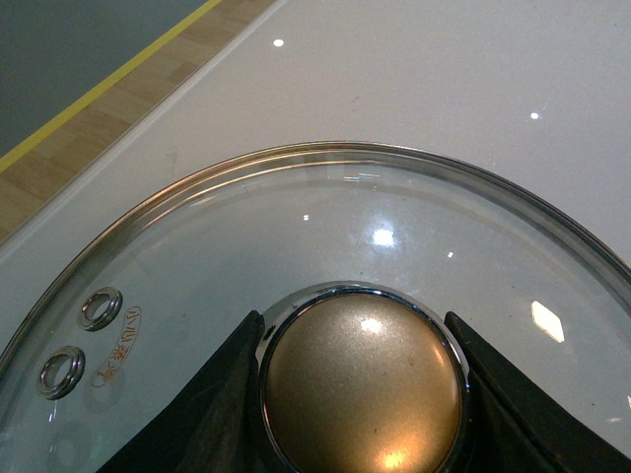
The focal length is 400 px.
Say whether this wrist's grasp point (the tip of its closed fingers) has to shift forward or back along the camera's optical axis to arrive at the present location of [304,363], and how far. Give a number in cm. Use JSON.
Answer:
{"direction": "back", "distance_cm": 2.4}

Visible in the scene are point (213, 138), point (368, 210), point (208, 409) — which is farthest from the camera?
point (213, 138)

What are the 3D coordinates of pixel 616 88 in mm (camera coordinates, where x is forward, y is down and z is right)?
(231, -91, 179)

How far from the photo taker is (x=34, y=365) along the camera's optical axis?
13.9cm

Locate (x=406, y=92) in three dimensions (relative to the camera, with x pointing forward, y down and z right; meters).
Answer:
(0.231, -0.088, 0.054)

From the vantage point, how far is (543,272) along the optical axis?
6.03 inches

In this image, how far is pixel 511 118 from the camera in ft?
0.714

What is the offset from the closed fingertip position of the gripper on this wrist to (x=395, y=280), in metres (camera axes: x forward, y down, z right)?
(0.055, -0.006, 0.023)

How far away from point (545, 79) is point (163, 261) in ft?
0.793

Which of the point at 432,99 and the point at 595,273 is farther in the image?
the point at 432,99

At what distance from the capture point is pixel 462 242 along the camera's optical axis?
0.537 feet

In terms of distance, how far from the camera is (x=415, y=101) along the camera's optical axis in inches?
8.90

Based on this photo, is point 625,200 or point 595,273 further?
point 625,200

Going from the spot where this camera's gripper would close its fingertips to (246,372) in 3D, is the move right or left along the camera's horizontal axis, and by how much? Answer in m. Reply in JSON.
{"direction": "left", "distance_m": 0.022}

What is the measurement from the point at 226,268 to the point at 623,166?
0.201 metres

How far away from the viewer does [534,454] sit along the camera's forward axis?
0.201 feet

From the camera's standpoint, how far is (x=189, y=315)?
0.156 metres

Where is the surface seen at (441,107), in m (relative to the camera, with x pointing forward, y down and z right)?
(0.223, -0.076, 0.072)

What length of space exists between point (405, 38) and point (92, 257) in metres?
0.230

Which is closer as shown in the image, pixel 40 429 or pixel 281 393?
pixel 281 393

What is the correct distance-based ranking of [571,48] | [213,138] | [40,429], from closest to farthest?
1. [40,429]
2. [213,138]
3. [571,48]

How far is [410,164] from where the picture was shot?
17.7cm

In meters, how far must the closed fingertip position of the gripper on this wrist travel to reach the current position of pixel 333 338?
0.022

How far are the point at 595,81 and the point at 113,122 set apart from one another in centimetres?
134.8

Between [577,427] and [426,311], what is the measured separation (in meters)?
0.032

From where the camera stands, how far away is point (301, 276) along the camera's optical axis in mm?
160

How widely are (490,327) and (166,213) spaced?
0.142m
